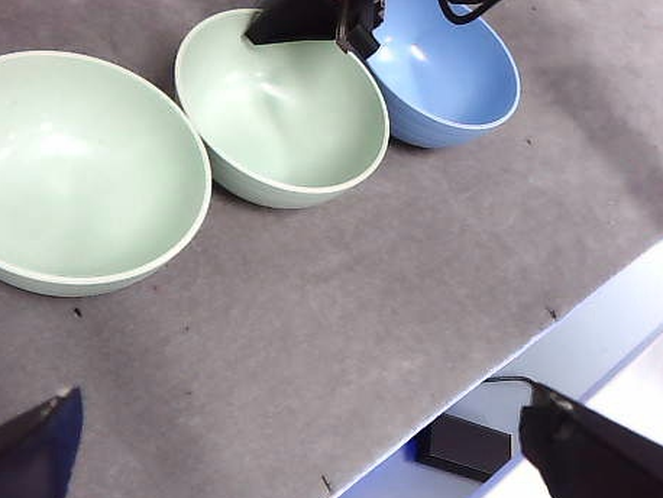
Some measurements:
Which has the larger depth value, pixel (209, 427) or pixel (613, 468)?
pixel (209, 427)
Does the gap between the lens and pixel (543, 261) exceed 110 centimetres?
No.
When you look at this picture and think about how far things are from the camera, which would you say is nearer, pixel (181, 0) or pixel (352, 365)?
pixel (352, 365)
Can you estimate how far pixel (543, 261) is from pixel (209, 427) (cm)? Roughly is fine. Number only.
29
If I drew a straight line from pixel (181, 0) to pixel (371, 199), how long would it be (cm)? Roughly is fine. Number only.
20
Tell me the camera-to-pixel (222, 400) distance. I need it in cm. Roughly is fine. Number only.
34
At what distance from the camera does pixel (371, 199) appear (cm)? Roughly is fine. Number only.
46
